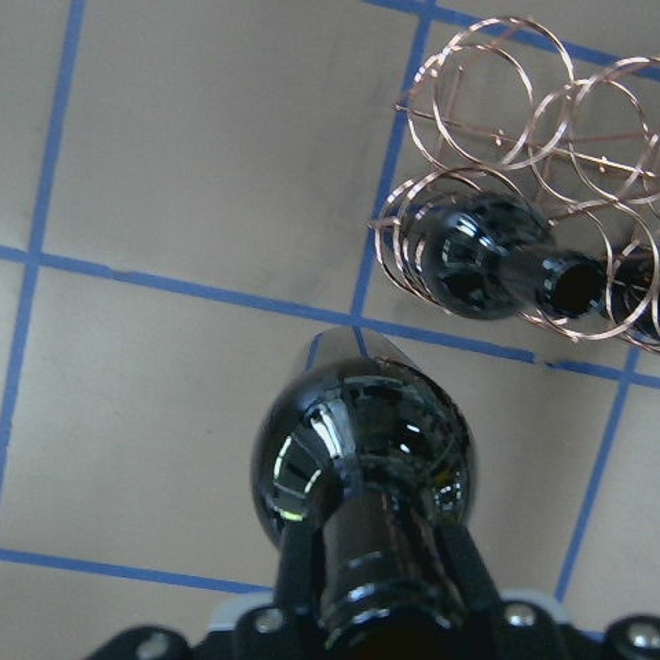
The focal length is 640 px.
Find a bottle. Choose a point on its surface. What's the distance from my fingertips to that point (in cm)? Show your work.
Where the fingertips would meet: pixel (375, 565), depth ≈ 16.0 cm
Bottle: pixel (487, 260), depth ≈ 31.6 cm
Forward = object depth - fingertip depth = 31.6 - 16.0 = 15.6 cm
Right of the fingertips ≈ 6.6 cm
Down from the fingertips ≈ -9.3 cm
Total distance = √(forward² + right² + down²) = √(15.6² + 6.6² + (-9.3)²) = 19.3 cm
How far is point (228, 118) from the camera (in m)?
0.47
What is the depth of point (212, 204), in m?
0.48
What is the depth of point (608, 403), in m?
0.54
